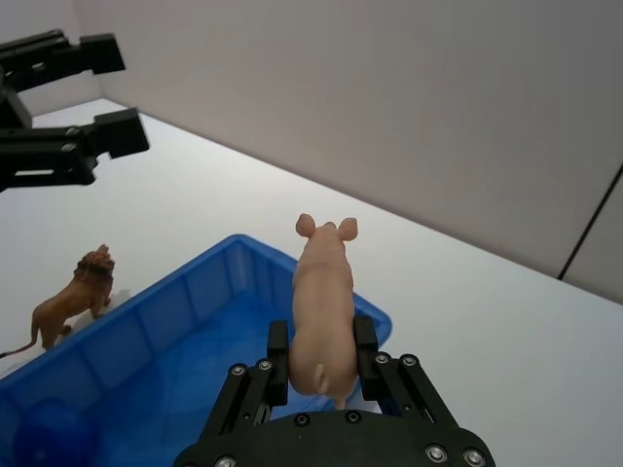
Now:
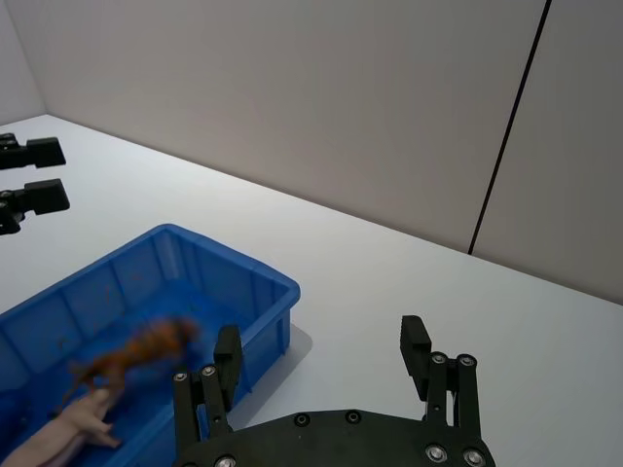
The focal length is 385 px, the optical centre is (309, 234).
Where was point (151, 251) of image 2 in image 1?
[222, 262]
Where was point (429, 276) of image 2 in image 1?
[518, 304]
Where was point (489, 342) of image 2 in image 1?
[597, 393]
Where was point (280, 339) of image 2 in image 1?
hidden
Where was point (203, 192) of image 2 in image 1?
[265, 190]
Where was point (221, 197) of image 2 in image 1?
[284, 196]
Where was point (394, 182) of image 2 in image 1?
[481, 194]
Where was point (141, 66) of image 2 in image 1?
[204, 53]
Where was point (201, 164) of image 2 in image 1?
[261, 158]
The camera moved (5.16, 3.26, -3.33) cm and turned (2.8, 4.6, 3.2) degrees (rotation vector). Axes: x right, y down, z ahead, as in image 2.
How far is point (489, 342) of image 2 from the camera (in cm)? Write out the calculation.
Match in image 1: (597, 393)
Lens distortion: small
With the camera's turn undone = (597, 393) rotated by (-2.8, -4.6, -3.2) degrees = (565, 391)
Parallax in x = 565 − 489 = 76 px
Pixels from centre = 565 − 309 = 256 px
Depth = (focal length × move right − pixels from centre × move ahead) / parallax = (385 × 5.16 − 256 × (-3.33)) / 76 = (1986.6 − (-852.48)) / 76 = 2839.08 / 76 = 37.4 cm
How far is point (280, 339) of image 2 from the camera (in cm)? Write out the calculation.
Match in image 1: hidden, so can't triangulate
Estimated depth ≈ 33.7 cm
